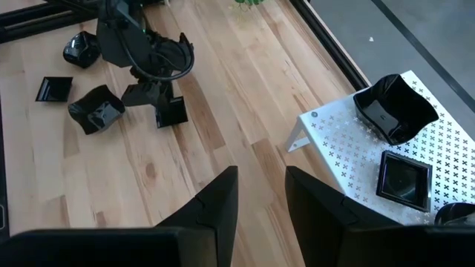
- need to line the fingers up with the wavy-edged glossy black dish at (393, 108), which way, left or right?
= right
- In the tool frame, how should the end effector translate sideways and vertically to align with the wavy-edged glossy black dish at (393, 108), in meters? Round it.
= right 0.21 and down 0.03
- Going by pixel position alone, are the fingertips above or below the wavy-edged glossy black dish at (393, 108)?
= below
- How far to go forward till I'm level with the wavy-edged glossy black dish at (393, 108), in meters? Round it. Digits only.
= 0.25
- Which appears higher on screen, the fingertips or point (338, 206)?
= the fingertips
